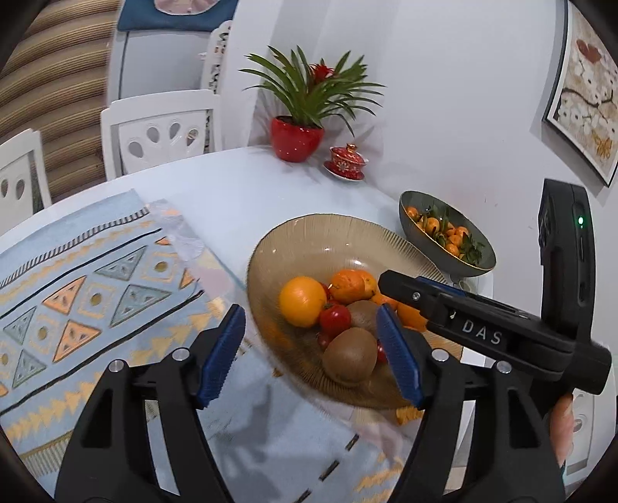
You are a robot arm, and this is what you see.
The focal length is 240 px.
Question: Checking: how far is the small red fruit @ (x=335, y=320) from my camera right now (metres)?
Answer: 0.236m.

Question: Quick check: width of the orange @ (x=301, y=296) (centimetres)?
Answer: 4.8cm.

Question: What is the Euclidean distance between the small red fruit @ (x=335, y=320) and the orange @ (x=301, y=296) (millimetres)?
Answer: 44mm.

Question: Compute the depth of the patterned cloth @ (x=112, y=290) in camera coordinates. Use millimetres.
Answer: 211mm.

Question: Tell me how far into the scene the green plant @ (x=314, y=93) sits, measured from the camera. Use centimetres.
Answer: 50.5cm.

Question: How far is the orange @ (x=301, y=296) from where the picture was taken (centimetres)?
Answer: 24.7cm.

